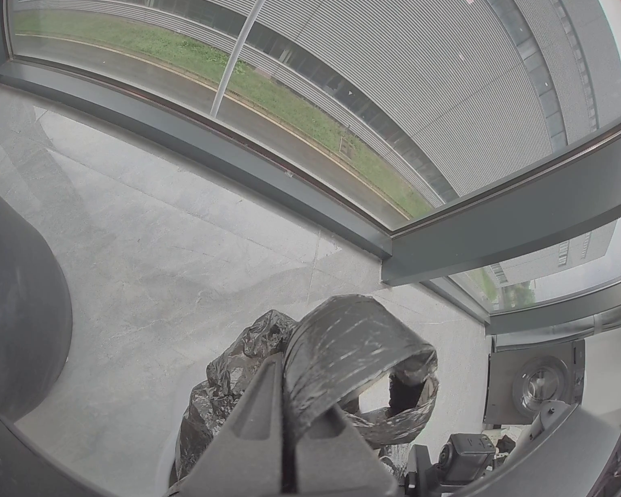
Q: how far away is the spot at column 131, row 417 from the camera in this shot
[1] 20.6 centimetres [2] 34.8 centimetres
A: [1] 20.6 centimetres
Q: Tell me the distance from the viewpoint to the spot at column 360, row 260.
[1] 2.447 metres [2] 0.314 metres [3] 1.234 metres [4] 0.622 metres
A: [4] 0.622 metres
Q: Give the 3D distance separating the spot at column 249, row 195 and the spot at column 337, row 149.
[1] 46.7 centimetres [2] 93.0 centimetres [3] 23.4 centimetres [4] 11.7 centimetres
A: [3] 23.4 centimetres
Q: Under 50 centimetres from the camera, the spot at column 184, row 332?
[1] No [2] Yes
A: [2] Yes
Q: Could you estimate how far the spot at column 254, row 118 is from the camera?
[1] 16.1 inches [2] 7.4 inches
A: [1] 16.1 inches
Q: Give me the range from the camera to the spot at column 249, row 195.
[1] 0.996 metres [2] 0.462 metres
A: [2] 0.462 metres
